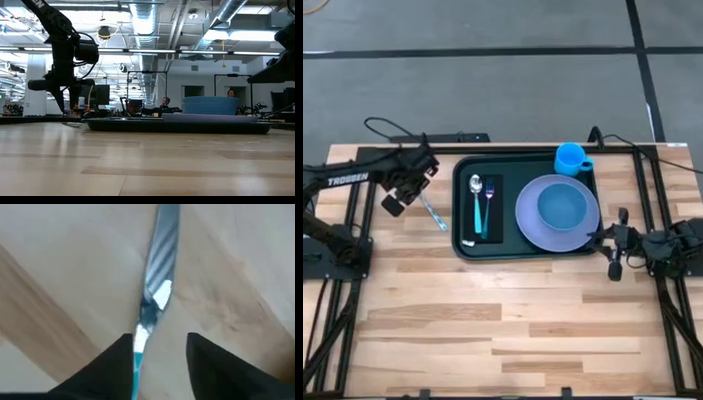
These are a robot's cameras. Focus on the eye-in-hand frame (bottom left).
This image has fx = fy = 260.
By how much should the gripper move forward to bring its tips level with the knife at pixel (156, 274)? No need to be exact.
approximately 0.05 m
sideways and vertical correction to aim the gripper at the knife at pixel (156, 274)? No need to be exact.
left: 0.00 m / up: 0.02 m
